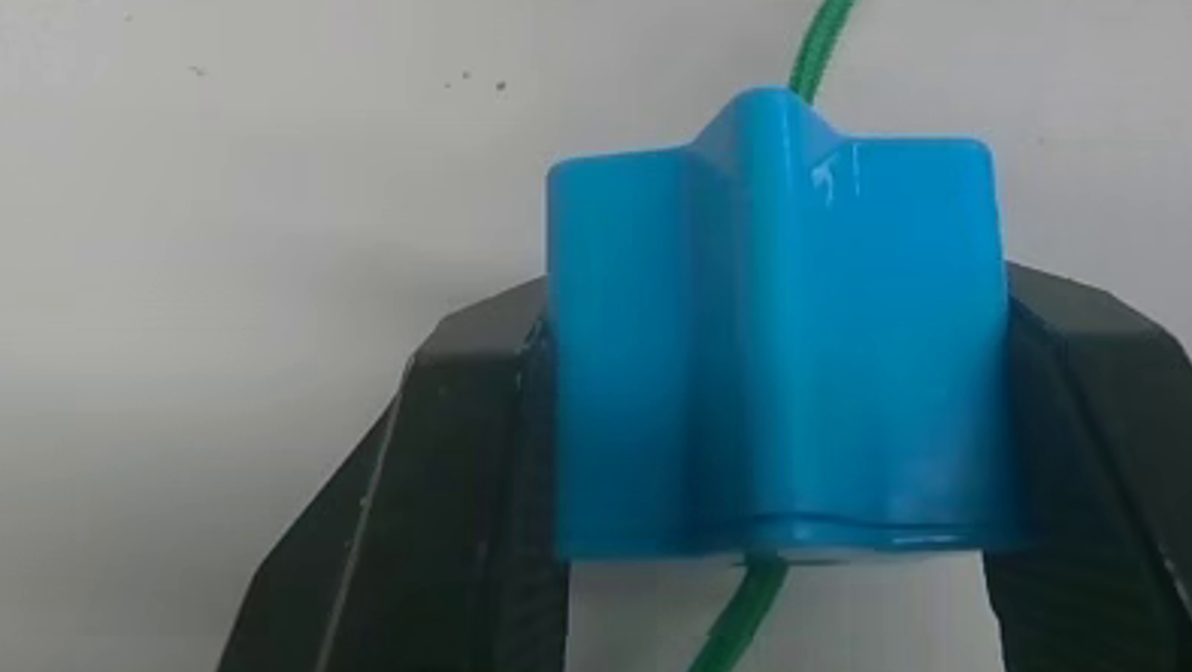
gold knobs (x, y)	No gold knobs visible.
the blue block seen at (776, 352) - width	1.3 inches.
